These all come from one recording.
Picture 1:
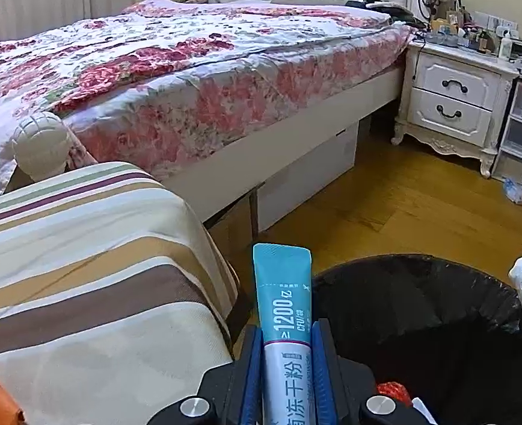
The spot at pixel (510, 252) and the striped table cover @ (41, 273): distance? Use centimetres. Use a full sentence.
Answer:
Between the spot at pixel (510, 252) and the striped table cover @ (41, 273), the distance is 139.2 cm.
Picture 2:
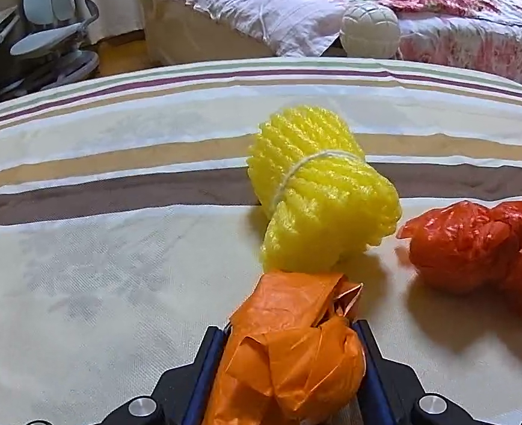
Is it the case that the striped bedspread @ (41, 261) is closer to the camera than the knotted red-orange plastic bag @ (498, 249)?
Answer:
No.
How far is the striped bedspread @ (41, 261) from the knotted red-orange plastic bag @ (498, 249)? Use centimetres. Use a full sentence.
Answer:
The real-world distance between the striped bedspread @ (41, 261) and the knotted red-orange plastic bag @ (498, 249) is approximately 19.7 cm.
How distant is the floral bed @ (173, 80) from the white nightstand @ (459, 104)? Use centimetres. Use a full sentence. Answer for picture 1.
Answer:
From the white nightstand @ (459, 104) to the floral bed @ (173, 80) it is 134.8 cm.
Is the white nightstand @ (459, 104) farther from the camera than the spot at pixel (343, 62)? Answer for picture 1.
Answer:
Yes.
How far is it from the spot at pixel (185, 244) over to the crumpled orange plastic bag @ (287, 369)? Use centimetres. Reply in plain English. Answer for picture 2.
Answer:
Straight-line distance, the spot at pixel (185, 244) to the crumpled orange plastic bag @ (287, 369): 9.1 cm.
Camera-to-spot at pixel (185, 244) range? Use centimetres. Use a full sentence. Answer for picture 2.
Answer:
The distance between the lens and the spot at pixel (185, 244) is 16.0 cm.
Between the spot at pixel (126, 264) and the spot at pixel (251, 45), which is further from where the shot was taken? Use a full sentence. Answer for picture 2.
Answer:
Comparing the spot at pixel (126, 264) and the spot at pixel (251, 45), the more distant object is the spot at pixel (251, 45).
